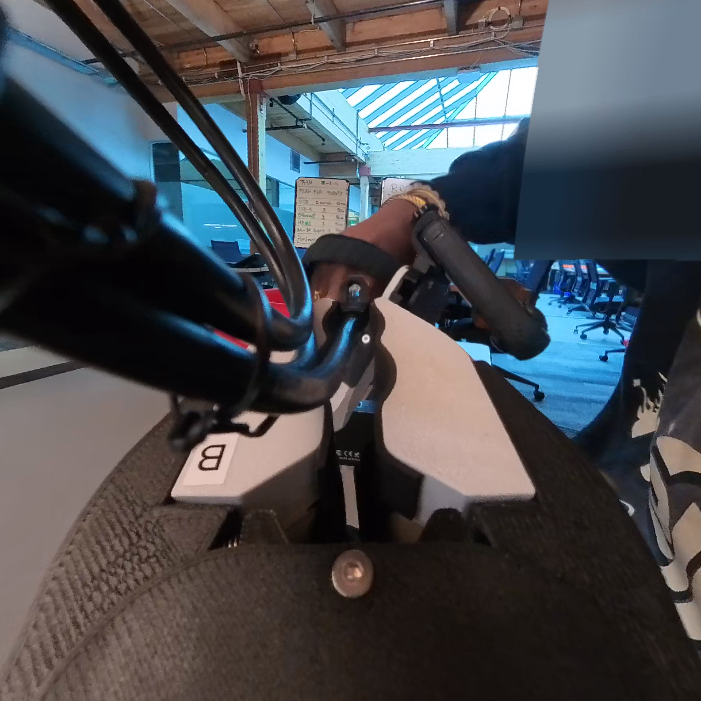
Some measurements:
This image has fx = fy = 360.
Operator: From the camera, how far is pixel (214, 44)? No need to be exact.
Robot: approximately 427 centimetres
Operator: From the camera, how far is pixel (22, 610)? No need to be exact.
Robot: approximately 18 centimetres
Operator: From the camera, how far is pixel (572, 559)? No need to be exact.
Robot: approximately 6 centimetres
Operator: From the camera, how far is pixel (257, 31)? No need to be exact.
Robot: approximately 358 centimetres
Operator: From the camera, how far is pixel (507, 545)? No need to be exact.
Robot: approximately 6 centimetres
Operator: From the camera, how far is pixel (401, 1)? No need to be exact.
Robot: approximately 342 centimetres
